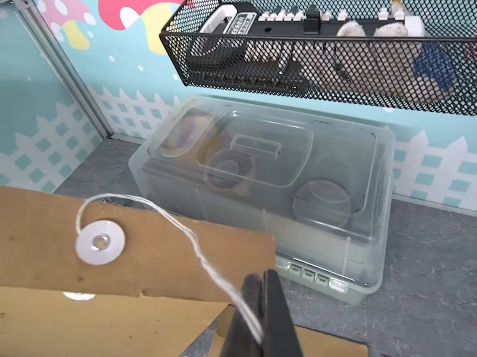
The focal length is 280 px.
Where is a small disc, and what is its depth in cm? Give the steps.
Pixel: (100, 239)
Edges: (90, 223), (109, 262)
Size in pixels = sqrt((109 - 90)^2 + (262 - 223)^2) = 43 px
Real size: about 2.3 cm
Depth = focal length * real size / size in pixels = 280 * 2.3 / 43 = 15.0 cm
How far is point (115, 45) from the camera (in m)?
0.653
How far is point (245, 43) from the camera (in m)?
0.357
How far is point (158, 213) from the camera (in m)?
0.182
